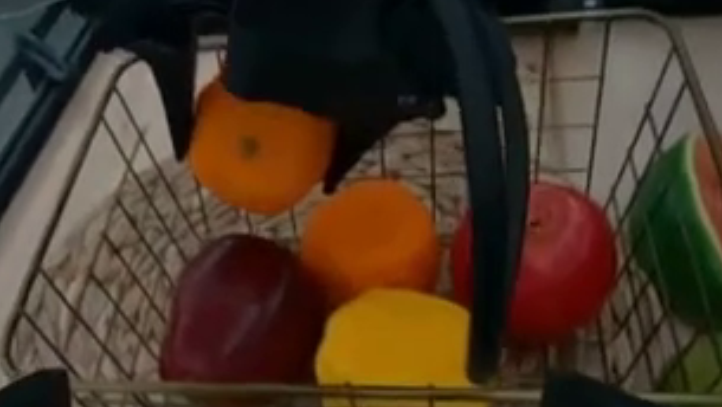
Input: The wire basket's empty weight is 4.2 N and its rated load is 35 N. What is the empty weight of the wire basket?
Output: The wire basket weighs 4.2 N when empty.
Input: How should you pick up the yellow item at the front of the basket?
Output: Grip it gently around its sides and lift it straight up so it clears the wires.
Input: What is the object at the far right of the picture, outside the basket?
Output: It looks like a piece of cut watermelon with a green rind.
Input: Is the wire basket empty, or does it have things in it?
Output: The basket has several pieces of colourful produce in it.
Input: What's the distance to pixel (65,46) from the camera position (centimetres)?
Output: about 66.7 centimeters
Input: Now find how far the point at (403,358) is from the dark red apple at (245,308). (Unit: centimetres)
Output: about 8.1 centimeters
